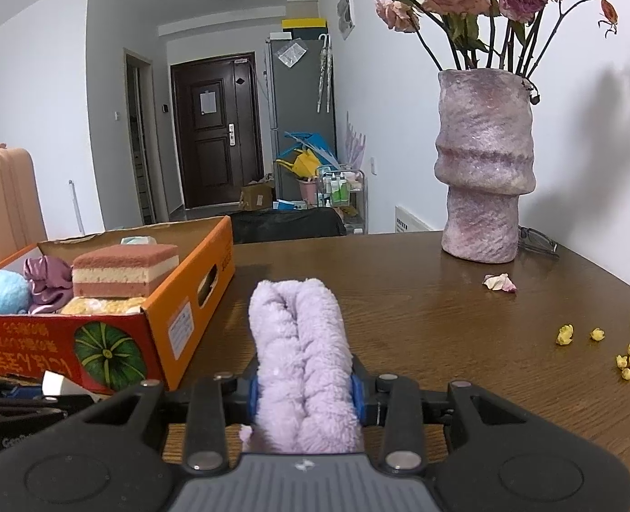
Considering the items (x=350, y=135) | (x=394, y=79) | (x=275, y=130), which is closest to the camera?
(x=394, y=79)

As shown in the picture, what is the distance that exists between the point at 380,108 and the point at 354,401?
1595 mm

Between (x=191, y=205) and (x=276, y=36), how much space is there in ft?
9.254

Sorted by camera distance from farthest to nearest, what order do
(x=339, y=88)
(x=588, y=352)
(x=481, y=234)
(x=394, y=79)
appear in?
(x=339, y=88) → (x=394, y=79) → (x=481, y=234) → (x=588, y=352)

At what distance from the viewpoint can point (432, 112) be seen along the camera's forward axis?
3.085 feet

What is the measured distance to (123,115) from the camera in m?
2.700

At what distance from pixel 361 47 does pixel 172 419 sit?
1.947 m

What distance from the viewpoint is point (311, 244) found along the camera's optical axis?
481mm

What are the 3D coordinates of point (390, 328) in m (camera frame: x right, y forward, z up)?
(0.063, 0.272, -0.060)

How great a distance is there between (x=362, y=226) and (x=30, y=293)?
1.848m

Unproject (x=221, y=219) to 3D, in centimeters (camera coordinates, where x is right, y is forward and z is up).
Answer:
(-10.7, 37.9, 4.3)

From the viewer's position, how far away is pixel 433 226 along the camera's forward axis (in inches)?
41.63

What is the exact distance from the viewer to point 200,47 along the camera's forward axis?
3737 mm

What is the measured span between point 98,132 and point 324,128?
6.342ft

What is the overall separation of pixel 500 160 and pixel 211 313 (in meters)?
0.349

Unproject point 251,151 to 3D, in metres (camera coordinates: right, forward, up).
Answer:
(-0.864, 4.439, 1.445)

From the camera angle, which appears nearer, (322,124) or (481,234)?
(481,234)

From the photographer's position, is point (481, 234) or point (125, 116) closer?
point (481, 234)

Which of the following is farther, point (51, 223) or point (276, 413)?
point (51, 223)

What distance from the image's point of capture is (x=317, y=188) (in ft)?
7.298

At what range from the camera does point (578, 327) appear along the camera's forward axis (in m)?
0.241

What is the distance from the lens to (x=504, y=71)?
0.961ft

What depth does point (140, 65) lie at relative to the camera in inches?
120.46
